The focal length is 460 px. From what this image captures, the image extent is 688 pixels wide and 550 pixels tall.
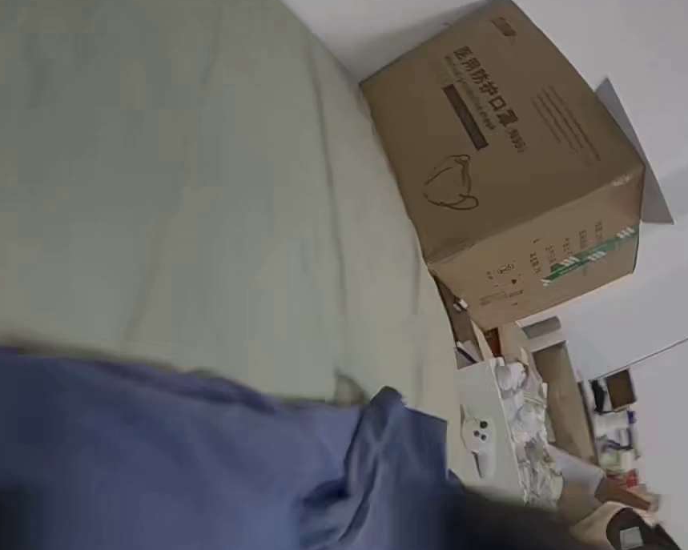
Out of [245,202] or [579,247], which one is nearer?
[245,202]

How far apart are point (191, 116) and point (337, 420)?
276mm

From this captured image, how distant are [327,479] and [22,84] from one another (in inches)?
13.06

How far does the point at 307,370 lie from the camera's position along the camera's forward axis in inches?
14.08

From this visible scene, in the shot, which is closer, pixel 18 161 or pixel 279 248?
pixel 18 161

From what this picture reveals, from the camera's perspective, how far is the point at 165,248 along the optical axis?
0.867 feet

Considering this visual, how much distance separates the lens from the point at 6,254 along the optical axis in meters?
0.164

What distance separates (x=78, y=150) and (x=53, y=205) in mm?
48

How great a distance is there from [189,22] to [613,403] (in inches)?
116.09

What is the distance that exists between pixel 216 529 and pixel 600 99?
1023mm

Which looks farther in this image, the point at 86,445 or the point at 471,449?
the point at 471,449

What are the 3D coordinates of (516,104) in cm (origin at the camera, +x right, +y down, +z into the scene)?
(40.2, -37.5, 95.7)

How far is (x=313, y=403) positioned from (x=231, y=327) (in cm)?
9.7

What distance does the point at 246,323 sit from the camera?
0.308 metres

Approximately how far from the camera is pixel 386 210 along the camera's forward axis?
0.809 metres

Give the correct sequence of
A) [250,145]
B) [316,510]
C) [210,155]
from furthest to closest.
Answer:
[250,145]
[210,155]
[316,510]

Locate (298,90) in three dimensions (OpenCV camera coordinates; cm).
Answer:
(-6.0, -28.2, 66.3)

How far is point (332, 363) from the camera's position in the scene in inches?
15.68

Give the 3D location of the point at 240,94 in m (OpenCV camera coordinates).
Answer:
(-0.105, -0.200, 0.467)

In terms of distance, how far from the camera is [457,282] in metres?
1.019

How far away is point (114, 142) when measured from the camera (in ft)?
0.850

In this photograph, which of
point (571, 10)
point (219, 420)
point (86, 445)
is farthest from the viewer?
point (571, 10)

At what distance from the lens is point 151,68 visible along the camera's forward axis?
33.3 centimetres
